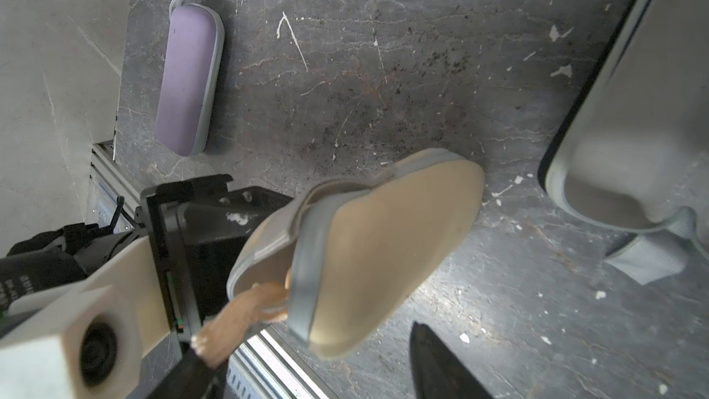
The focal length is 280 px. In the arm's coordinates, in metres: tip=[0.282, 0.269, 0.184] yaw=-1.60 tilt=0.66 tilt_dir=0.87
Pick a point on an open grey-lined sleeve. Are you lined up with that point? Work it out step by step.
Open grey-lined sleeve: at (644, 100)
Spot straight below the gripper: (429, 226)
Gap right in the image ≈ 0.123 m
Gap up in the image ≈ 0.090 m
Image right, in the arm's axes = (cos(yaw), sin(yaw)) = (cos(-1.60), sin(-1.60)) = (-0.029, -1.000)
Image up, in the arm's axes = (-sin(yaw), cos(yaw)) = (1.000, -0.029)
Move = gap right * image right + gap up * image up = 0.123 * (-0.029, -1.000) + 0.090 * (1.000, -0.029) = (0.086, -0.126) m
Target = tip + move = (0.282, 0.269) + (0.086, -0.126) = (0.368, 0.143) m
Length of the move = sqrt(0.086^2 + (-0.126)^2) = 0.153 m
Lined up (within 0.02 m)? 0.153 >= 0.02, so no
